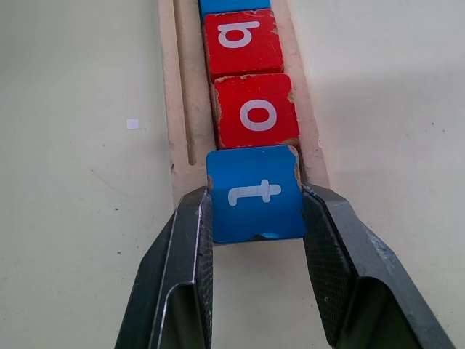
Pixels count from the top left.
Input: What's the grasp width for the blue block near column 254, row 185? (Unit: cm) Leave out the unit.
Output: 2.9
